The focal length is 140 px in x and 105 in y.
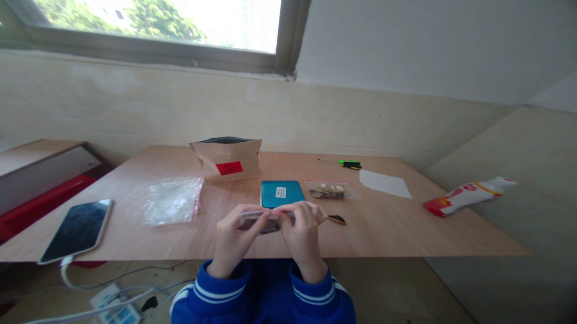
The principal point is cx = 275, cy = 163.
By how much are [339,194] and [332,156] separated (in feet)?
1.01

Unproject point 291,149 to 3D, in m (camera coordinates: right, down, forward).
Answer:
(0.076, -0.088, 0.677)

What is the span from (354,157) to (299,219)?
2.087ft

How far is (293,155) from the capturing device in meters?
0.69

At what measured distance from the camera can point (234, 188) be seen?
0.48 meters

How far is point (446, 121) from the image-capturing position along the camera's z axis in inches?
23.16

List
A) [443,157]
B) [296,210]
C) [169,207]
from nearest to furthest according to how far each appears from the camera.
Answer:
[296,210], [169,207], [443,157]

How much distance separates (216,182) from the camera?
0.50 meters

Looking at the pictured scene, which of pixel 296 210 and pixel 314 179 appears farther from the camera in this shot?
pixel 314 179

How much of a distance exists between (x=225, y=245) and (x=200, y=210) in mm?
227

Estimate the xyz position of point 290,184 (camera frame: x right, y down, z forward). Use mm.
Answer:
(49, 93, 479)

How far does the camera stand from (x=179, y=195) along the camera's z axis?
0.41 m

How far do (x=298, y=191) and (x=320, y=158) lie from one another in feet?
0.99

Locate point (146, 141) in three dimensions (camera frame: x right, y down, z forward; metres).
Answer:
(-0.578, -0.130, 0.643)

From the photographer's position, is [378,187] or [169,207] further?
[378,187]

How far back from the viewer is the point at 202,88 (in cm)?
49.4

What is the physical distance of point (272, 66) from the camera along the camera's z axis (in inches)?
17.61

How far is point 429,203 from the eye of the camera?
1.523 ft

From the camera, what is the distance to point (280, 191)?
1.467 ft

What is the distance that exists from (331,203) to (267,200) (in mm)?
207

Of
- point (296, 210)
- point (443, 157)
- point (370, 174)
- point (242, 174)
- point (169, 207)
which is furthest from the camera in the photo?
point (443, 157)

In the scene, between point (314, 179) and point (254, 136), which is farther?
point (254, 136)

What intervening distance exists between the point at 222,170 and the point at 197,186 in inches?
4.53
